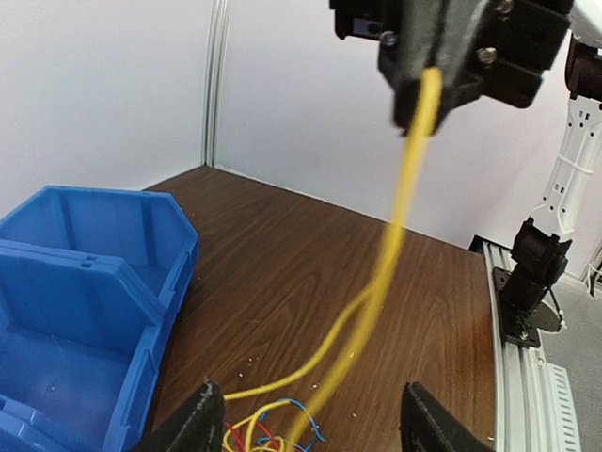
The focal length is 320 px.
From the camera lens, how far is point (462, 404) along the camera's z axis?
28.5 cm

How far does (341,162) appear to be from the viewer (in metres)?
0.694

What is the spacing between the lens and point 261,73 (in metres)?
0.677

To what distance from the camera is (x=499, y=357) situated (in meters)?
0.346

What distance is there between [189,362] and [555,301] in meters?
0.596

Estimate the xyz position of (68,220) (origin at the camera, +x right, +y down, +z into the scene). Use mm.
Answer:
(-340, -21, 359)

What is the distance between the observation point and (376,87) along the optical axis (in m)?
0.594

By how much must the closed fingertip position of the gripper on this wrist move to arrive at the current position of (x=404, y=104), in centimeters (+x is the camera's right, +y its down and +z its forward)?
(1.9, -8.0, -3.3)

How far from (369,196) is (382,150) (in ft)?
0.360

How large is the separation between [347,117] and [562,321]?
58.1 centimetres

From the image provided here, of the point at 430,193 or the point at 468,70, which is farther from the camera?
the point at 430,193

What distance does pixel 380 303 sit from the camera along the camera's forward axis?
0.419m

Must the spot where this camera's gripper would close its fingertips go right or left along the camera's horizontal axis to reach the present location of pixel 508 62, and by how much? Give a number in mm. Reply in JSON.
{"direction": "right", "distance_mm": 79}

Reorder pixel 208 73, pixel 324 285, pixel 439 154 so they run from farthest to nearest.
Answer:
pixel 208 73, pixel 439 154, pixel 324 285

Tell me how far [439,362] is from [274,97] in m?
0.637

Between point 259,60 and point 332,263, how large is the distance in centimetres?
51.1

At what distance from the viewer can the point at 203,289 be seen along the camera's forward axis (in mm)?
393

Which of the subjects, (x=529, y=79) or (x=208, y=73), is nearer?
(x=529, y=79)

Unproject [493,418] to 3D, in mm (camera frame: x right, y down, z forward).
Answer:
(202, 200, 268)

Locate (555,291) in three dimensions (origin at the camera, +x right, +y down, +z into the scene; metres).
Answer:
(0.491, 0.111, 0.495)

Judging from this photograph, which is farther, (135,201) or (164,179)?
(164,179)

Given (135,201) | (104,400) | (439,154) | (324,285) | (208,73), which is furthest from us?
(208,73)

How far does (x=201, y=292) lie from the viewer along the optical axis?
38.6cm

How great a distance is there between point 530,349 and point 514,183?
357mm

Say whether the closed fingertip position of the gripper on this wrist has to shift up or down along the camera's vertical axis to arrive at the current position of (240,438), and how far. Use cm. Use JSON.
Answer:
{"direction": "down", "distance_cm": 12.3}

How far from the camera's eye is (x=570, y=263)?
0.554 meters

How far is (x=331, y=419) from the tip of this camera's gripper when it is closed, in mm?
209
